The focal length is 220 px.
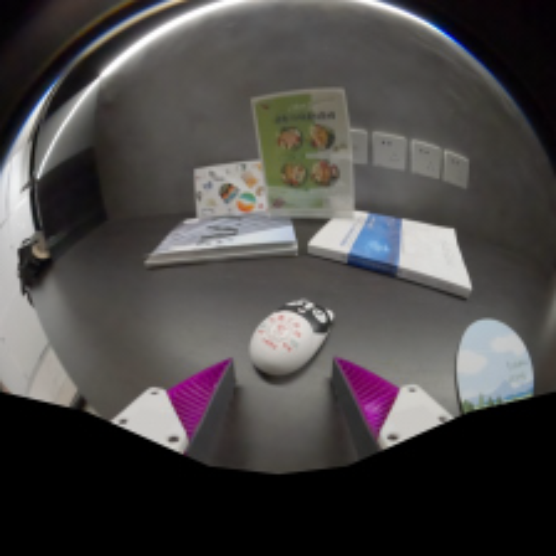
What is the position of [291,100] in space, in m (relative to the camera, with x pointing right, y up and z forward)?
(0.029, 0.385, 0.353)

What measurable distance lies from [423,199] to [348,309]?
426mm

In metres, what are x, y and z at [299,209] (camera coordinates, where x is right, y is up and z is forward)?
(0.050, 0.162, 0.503)

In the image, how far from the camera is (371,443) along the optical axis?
0.062 m

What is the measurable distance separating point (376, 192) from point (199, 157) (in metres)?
0.516

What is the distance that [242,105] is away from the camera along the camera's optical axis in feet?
1.444

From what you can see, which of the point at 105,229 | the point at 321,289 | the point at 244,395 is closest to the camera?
the point at 244,395

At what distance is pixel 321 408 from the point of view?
0.164 meters

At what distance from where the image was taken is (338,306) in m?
0.273

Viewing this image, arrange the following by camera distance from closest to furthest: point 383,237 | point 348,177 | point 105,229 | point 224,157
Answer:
point 383,237 → point 348,177 → point 224,157 → point 105,229

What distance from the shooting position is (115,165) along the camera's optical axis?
630 millimetres

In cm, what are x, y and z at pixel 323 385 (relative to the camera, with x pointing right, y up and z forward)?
(4.3, -10.2, 18.3)

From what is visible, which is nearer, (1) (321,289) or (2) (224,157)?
(1) (321,289)

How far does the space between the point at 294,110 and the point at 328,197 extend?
220mm

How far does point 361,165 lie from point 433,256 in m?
0.292

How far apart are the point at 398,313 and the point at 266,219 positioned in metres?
0.371

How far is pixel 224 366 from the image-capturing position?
14.9cm

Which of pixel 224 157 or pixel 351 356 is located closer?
pixel 351 356

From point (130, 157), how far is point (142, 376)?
2.734 feet

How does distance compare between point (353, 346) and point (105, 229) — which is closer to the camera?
point (353, 346)

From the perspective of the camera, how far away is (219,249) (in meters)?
0.386

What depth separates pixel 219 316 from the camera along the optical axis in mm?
271

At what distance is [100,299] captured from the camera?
309mm
